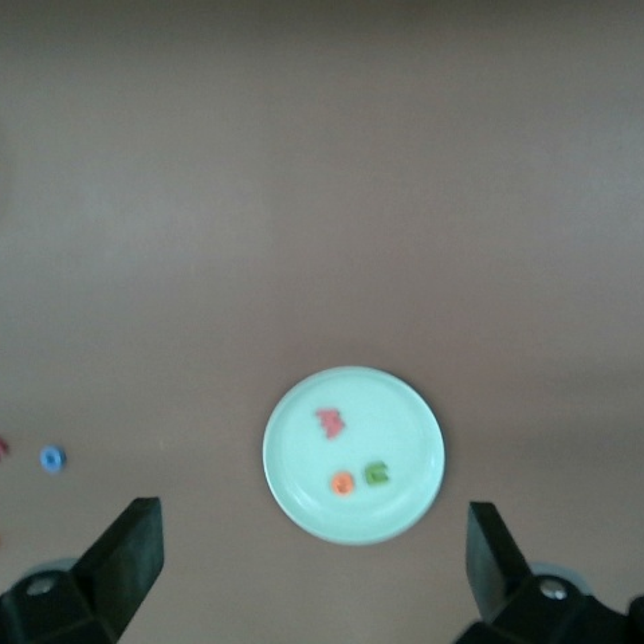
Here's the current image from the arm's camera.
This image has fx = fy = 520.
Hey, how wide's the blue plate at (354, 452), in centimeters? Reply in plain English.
Measured across, the blue plate at (354, 452) comes to 19.8 centimeters.
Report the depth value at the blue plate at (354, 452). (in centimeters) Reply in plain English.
From the viewpoint of this photo, the blue plate at (354, 452) is 58.8 centimeters away.
